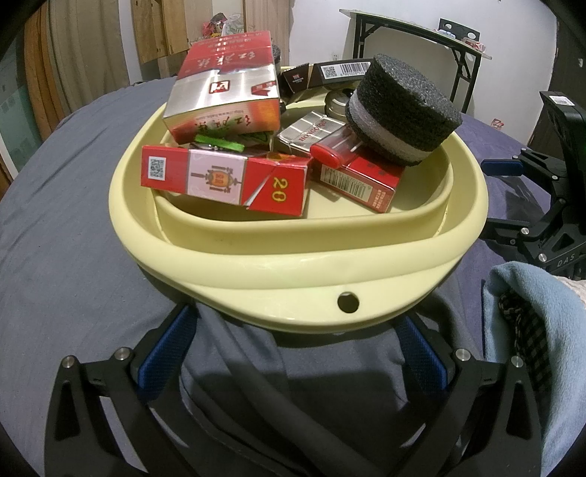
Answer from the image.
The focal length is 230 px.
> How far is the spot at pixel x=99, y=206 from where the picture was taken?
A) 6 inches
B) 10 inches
A
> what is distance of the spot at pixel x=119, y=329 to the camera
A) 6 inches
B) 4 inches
B
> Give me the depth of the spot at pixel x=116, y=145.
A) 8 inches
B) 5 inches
A
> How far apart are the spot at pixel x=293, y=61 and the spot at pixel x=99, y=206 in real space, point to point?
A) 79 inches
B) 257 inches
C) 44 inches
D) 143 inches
A
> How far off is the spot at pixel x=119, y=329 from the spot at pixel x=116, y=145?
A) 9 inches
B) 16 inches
A
